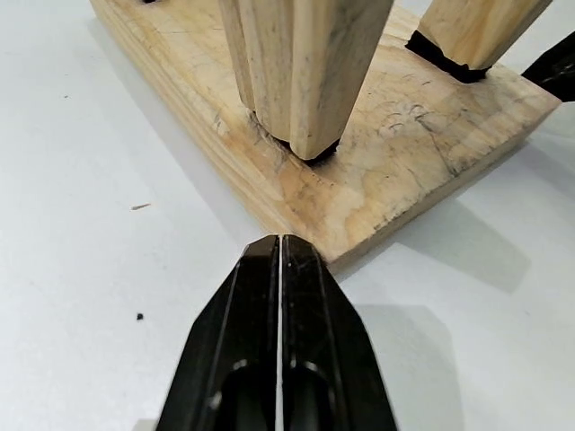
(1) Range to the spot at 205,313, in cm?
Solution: approx. 7.0cm
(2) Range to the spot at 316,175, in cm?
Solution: approx. 11.3cm
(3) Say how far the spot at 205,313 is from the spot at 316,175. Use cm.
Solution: approx. 7.1cm
